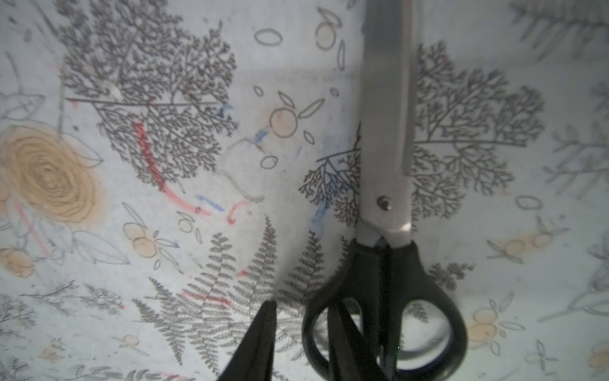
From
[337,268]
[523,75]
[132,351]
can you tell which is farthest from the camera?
[132,351]

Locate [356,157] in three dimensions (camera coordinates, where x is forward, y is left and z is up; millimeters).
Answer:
(72, -19, 10)

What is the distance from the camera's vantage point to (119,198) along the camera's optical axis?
0.282 ft

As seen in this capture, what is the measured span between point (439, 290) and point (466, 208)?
0.099 feet

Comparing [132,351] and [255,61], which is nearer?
[255,61]

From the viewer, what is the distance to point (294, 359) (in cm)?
11.4

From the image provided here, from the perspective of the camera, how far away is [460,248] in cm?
8.1

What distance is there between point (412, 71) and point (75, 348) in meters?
0.216

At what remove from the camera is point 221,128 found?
0.237ft

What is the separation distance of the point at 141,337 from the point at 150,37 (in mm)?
138

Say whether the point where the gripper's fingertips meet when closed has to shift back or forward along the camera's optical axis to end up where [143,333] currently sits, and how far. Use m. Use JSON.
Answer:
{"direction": "forward", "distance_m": 0.022}

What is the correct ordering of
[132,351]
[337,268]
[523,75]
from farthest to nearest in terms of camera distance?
[132,351]
[337,268]
[523,75]

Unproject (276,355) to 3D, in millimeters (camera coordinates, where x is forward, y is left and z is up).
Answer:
(114, 14, -82)

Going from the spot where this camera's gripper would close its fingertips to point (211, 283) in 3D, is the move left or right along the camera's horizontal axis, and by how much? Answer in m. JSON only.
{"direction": "left", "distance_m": 0.042}

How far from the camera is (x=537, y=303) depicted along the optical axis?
0.287 feet

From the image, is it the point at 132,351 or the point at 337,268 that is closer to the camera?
the point at 337,268

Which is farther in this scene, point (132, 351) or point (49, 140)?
point (132, 351)

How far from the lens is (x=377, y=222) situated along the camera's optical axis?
0.240 ft

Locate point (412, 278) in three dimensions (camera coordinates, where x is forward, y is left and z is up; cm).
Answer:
(7.7, -4.0, -3.0)

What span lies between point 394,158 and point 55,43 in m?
0.111

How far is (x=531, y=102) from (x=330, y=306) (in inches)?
3.65

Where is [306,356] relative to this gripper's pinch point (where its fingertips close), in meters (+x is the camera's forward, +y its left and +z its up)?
(0.008, -0.002, -0.024)

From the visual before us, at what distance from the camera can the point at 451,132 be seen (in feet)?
0.219

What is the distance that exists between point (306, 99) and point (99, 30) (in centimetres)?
6.6

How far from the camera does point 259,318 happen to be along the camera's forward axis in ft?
0.263

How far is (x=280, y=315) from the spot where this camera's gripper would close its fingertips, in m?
0.014

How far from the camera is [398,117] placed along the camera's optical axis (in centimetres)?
6.3
